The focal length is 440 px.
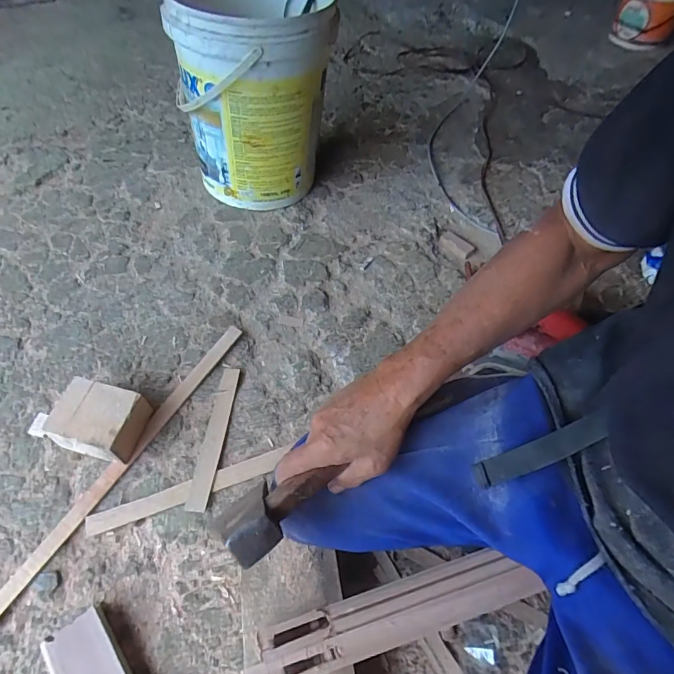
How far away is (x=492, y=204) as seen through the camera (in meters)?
1.010

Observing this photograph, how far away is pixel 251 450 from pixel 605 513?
17.95 inches

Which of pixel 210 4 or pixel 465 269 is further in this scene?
pixel 465 269

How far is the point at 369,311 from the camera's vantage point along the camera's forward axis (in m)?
0.826

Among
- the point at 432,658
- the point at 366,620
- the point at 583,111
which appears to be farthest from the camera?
the point at 583,111

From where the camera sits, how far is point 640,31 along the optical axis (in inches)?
57.36

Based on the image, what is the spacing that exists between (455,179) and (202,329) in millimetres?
691

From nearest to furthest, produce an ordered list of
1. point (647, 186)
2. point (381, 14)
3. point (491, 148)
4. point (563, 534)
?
point (647, 186) < point (563, 534) < point (491, 148) < point (381, 14)

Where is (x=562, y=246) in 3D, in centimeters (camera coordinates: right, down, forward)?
(19.5, -7.8, 39.8)

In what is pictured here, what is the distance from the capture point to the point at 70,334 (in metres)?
0.752

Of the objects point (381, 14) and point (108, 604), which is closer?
point (108, 604)

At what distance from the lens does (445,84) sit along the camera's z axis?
4.365 ft

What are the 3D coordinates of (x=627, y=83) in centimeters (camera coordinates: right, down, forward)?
(84.7, -74.2, 137.0)

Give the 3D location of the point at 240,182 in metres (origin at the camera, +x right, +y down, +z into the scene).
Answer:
(-0.201, -0.317, 0.906)

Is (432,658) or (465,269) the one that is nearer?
(432,658)

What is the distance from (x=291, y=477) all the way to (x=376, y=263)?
1.894ft

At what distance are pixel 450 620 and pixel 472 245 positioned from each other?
2.346 feet

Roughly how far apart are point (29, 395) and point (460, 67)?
143.8 cm

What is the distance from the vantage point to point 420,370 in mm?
395

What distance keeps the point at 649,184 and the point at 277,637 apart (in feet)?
1.600

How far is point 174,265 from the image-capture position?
34.10 inches

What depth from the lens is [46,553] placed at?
555mm

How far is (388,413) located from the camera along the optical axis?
397mm
